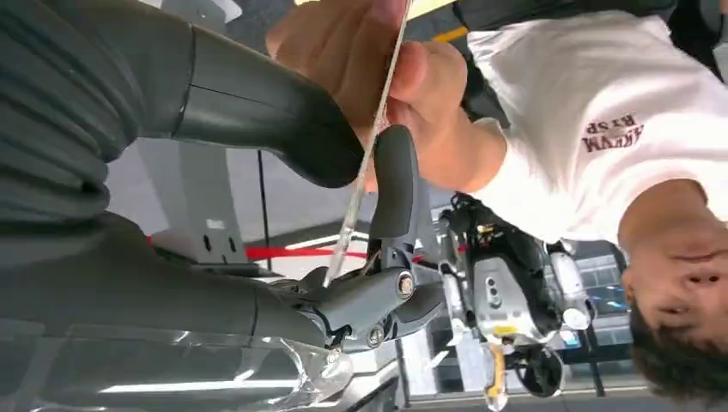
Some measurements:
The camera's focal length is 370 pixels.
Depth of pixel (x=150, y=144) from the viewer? approx. 1.13m
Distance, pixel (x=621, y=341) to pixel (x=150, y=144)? approx. 6.09m
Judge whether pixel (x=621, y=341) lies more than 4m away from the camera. yes
